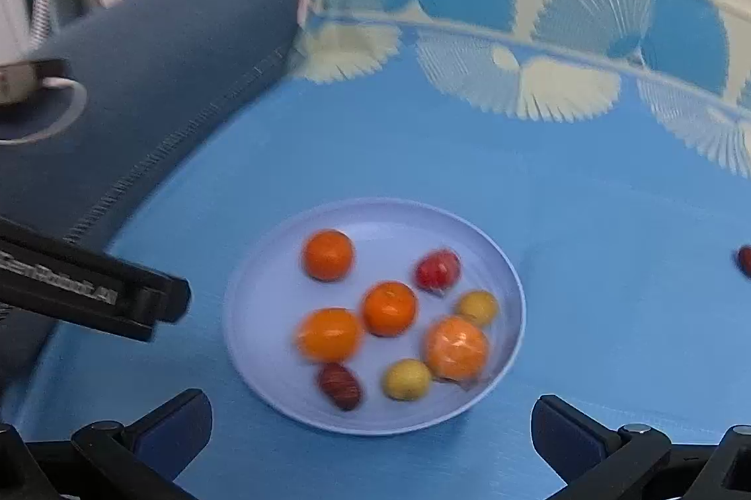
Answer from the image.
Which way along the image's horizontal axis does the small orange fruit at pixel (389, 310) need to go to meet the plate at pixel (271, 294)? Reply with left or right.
left
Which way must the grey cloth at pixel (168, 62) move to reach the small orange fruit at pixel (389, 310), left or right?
right
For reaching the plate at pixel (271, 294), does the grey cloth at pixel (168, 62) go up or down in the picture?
down
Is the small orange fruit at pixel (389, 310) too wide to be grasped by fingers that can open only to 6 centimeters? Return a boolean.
false
